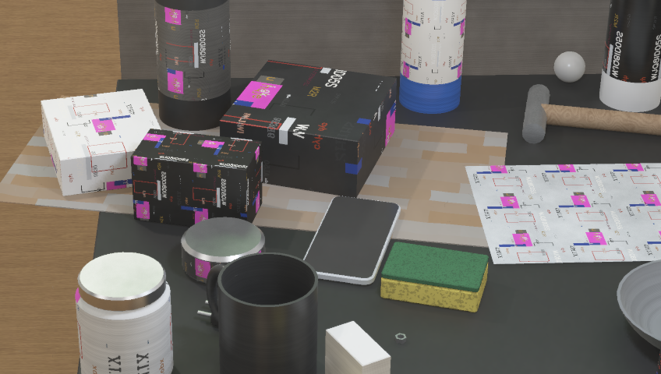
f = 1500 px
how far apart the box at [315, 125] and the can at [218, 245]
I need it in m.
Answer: 0.22 m
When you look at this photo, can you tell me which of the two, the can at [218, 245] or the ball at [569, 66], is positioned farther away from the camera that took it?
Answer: The ball
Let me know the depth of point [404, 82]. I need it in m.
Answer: 1.85 m
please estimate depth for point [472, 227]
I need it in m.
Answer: 1.61 m
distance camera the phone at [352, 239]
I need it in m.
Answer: 1.57 m
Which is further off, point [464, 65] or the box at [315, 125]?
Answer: Point [464, 65]
